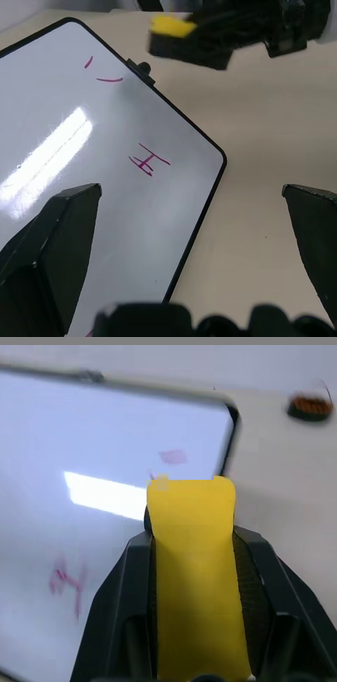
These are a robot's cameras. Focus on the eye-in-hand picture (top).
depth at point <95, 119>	0.221 m
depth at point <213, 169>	0.269 m
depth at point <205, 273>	0.210 m
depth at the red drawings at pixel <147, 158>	0.233 m
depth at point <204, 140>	0.278 m
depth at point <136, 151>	0.230 m
